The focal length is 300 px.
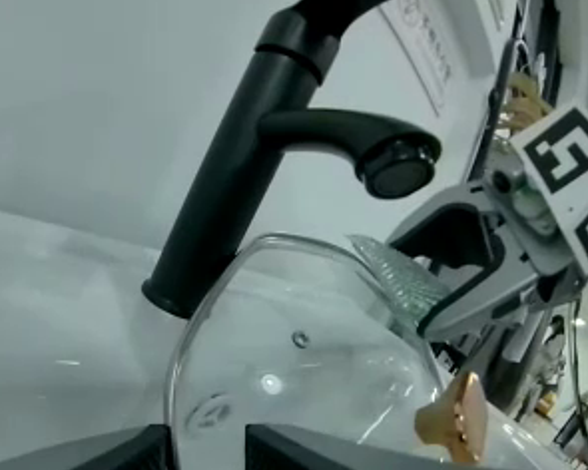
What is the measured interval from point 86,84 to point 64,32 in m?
0.04

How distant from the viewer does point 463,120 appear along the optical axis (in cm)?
61.5

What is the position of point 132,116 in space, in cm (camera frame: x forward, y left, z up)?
(19.9, 11.5, 9.3)

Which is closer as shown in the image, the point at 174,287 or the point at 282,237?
the point at 174,287

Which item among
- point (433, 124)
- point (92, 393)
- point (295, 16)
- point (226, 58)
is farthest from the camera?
point (433, 124)

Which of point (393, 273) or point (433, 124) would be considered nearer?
point (393, 273)

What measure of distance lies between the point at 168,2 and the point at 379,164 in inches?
8.35

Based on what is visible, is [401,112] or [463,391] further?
[401,112]

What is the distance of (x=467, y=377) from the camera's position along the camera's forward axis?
16.8 centimetres

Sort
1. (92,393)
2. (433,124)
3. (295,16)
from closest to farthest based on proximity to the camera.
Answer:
(92,393) < (295,16) < (433,124)

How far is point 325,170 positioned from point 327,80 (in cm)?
10.1

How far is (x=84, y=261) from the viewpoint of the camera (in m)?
0.14

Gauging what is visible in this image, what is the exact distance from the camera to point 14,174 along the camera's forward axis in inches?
5.85

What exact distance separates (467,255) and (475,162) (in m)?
0.45

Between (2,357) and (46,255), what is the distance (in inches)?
2.70

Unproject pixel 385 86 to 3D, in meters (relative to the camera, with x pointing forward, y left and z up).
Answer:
(0.408, -0.129, 0.200)

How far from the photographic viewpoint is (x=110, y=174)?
0.20 metres

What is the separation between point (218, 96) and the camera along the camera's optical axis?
0.25m

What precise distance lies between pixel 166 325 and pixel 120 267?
0.05 m

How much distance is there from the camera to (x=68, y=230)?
15.2cm

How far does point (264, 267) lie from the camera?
31.8 centimetres

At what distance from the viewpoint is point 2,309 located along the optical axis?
0.08m

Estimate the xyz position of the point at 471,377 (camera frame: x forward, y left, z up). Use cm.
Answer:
(17.1, -11.3, -8.2)
